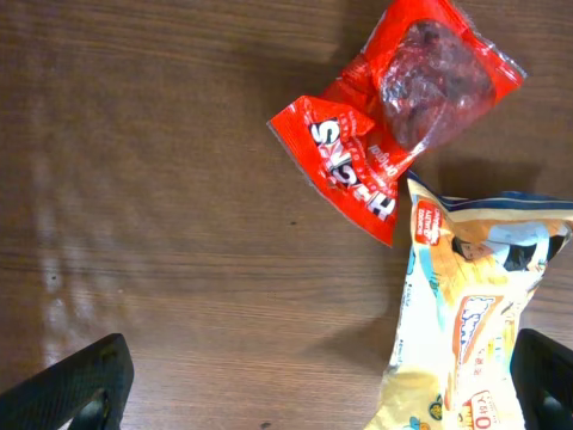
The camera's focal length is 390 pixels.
[request] Guess how far the spot at 234,94 is from the lens. Give it in inches. Round it.
[reply] 11 in
[request] What's the camera depth reading for the spot at 59,406 in inches? Round it.
[reply] 3 in
[request] What's the distance from my viewpoint to the spot at 490,99 in inches? Round it.
[reply] 9 in
[request] I'd like the distance from the camera to the spot at 425,319. Give it in inches. Round it.
[reply] 11 in
